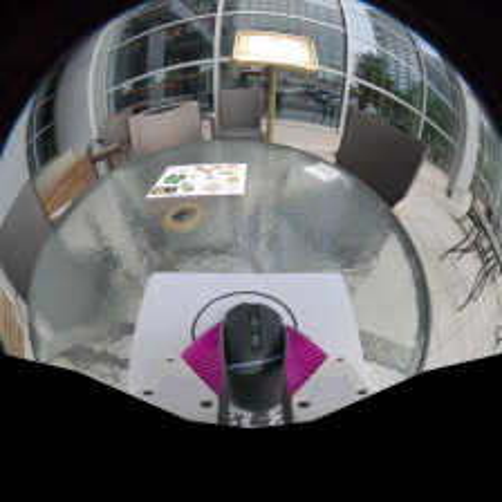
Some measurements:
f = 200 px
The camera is 8.4 inches above the work surface.
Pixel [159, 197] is 0.0 inches above the work surface.
